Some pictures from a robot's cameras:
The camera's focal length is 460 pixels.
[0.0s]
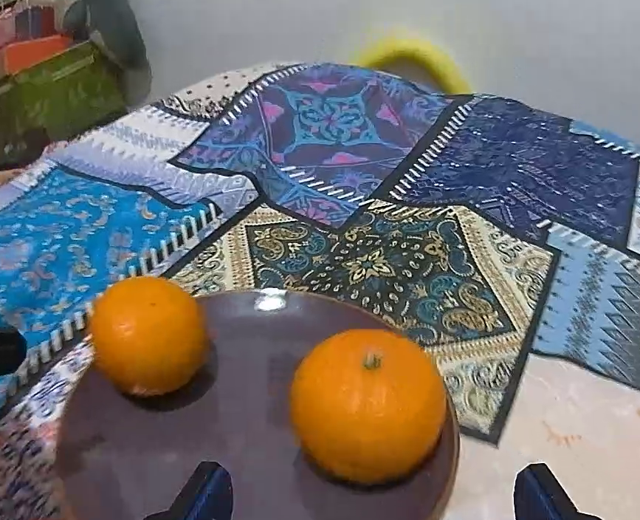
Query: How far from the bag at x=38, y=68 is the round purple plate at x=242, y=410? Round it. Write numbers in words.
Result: One hundred forty-two centimetres
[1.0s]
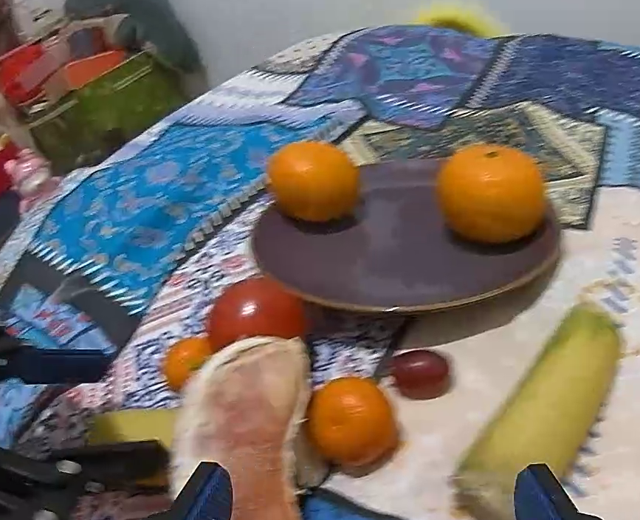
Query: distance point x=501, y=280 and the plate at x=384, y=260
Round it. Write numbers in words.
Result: Eight centimetres
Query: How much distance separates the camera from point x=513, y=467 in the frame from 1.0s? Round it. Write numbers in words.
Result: Fourteen centimetres
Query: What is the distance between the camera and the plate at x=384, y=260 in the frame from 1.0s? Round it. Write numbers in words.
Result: Twenty-seven centimetres
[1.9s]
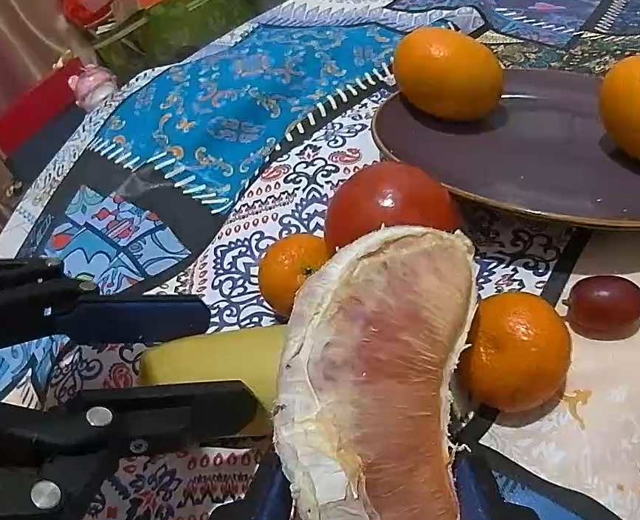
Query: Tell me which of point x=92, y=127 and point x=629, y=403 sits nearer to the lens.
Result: Point x=629, y=403
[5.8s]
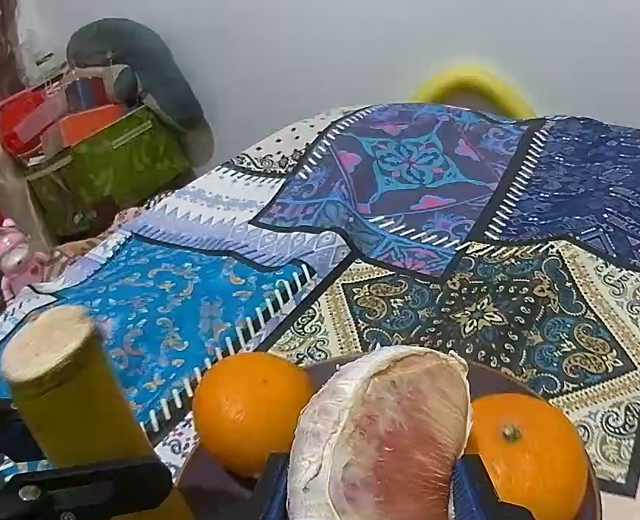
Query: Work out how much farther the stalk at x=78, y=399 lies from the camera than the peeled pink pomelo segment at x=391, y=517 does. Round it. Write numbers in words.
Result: Two centimetres
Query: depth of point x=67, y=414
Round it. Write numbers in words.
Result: Eleven centimetres
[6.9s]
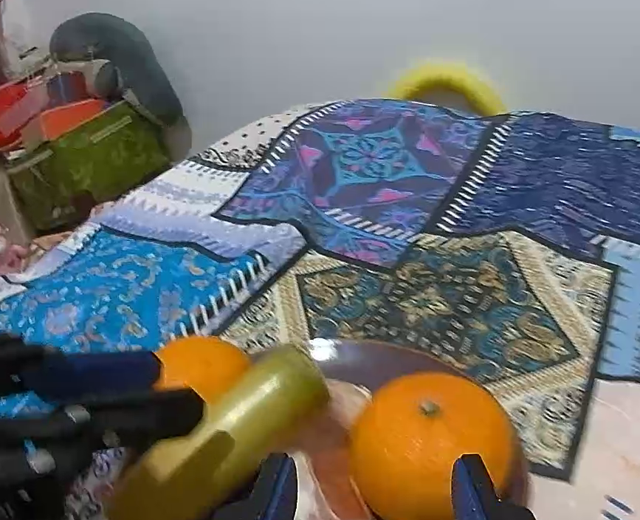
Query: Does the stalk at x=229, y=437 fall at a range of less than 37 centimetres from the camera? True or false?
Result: True
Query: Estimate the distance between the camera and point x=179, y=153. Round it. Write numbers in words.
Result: One hundred sixty-four centimetres
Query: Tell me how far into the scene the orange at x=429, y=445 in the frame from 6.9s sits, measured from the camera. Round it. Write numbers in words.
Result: Fifteen centimetres
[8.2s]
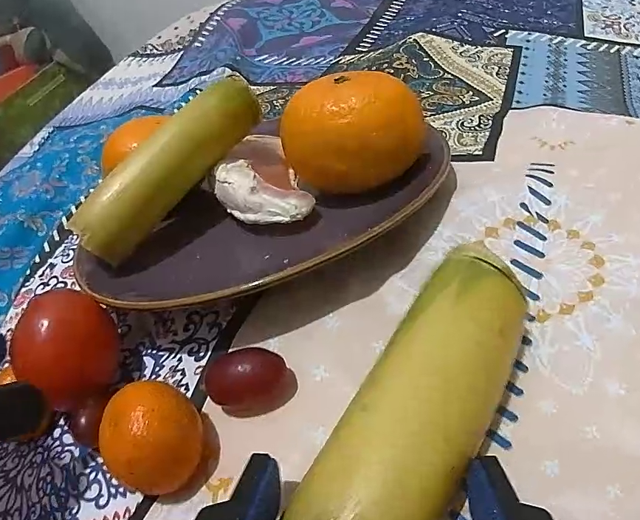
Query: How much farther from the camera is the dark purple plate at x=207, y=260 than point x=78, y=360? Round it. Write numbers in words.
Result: Six centimetres
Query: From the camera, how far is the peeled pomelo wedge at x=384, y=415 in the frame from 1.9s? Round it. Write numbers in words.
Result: Ten centimetres
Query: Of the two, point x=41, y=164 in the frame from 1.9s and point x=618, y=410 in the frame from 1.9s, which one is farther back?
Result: Point x=41, y=164 in the frame from 1.9s
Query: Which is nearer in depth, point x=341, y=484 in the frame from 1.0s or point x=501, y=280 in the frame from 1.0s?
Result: Point x=341, y=484 in the frame from 1.0s
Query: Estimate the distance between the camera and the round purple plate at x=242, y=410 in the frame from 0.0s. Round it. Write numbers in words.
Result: Twenty-two centimetres
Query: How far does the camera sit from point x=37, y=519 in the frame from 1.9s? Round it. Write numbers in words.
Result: Seven centimetres
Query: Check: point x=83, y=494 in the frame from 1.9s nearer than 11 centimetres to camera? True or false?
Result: True
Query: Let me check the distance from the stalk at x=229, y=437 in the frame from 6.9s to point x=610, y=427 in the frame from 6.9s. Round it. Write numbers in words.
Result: Eighteen centimetres
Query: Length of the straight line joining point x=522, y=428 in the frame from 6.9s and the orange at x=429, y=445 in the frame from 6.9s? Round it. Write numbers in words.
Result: Eight centimetres
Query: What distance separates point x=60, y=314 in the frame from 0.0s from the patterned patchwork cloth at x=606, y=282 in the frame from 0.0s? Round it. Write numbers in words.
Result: Forty centimetres
